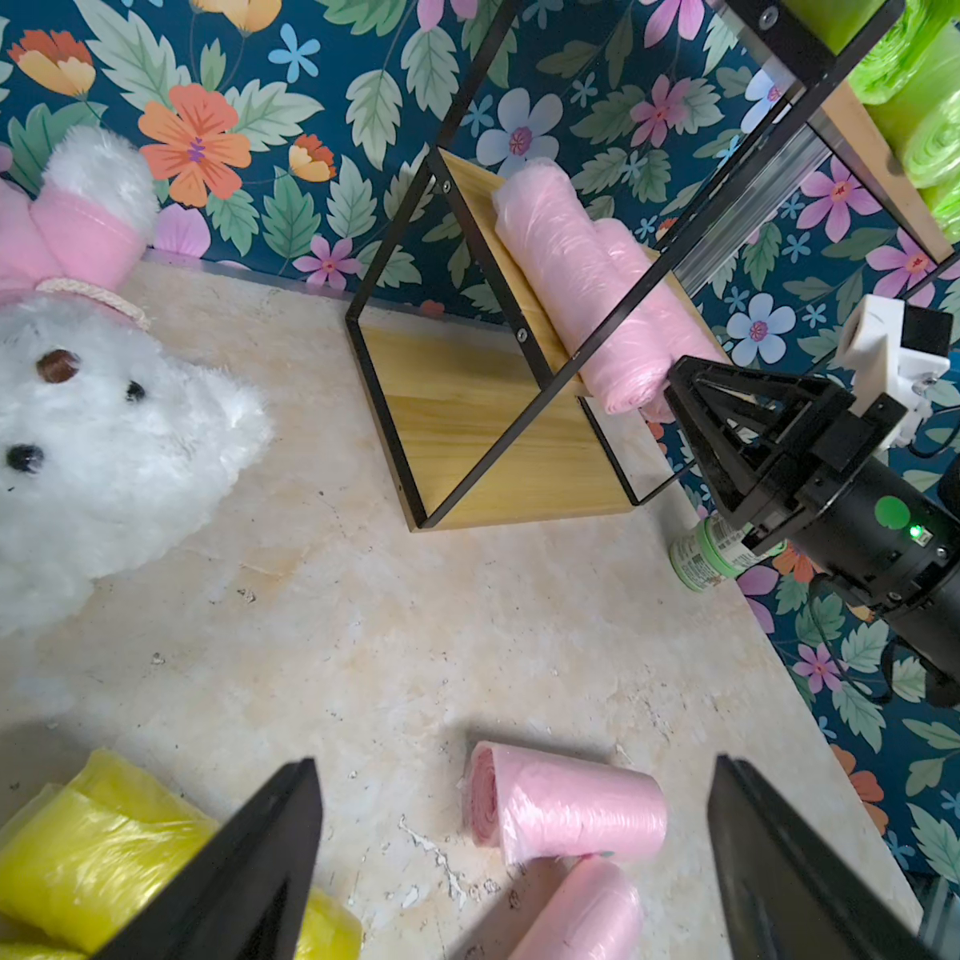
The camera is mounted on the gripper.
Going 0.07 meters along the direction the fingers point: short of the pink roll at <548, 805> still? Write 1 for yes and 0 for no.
1
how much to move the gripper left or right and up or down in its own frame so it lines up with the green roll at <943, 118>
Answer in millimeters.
196 millimeters right, 118 millimeters up
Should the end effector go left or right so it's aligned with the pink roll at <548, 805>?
right
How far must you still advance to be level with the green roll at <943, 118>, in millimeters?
234 millimeters
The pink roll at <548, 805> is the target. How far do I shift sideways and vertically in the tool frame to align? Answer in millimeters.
13 millimeters right, 212 millimeters down
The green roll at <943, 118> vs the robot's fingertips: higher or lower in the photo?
higher
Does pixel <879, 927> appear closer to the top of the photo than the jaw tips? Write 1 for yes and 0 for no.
0
